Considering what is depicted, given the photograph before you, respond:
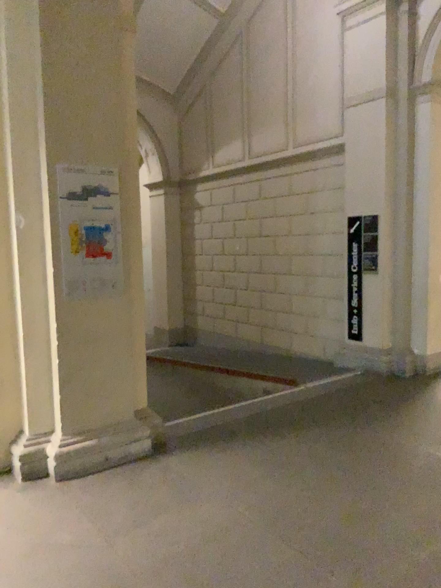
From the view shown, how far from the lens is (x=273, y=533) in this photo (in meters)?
2.63

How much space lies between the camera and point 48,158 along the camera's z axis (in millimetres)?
3182

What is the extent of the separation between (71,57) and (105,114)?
401 mm

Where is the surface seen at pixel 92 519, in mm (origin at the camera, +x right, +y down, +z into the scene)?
(-732, 1282, 2801)

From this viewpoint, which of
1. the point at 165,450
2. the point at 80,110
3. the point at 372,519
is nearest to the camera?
the point at 372,519

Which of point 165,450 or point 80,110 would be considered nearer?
point 80,110

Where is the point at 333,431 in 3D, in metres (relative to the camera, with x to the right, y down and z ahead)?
(0.89, 1.12, 3.96)

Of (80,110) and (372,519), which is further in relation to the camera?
(80,110)

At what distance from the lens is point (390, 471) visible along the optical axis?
3.30 metres

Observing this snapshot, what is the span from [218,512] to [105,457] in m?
1.00

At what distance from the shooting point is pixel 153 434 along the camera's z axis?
3.67 m

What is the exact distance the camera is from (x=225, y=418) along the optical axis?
13.9 feet

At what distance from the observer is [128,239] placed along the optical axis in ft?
11.6

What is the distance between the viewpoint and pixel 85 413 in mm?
3455

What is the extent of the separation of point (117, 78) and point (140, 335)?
5.95 ft

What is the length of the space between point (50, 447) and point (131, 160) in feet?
6.73

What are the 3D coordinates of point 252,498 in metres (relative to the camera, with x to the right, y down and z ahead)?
(0.19, 1.24, 2.98)

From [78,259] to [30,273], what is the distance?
0.33 m

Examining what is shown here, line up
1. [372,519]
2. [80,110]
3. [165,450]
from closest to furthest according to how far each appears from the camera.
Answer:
[372,519], [80,110], [165,450]

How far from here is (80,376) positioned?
134 inches

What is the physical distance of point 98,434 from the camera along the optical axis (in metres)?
3.47

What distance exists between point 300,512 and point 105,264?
2024 mm

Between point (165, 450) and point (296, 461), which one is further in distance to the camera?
point (165, 450)
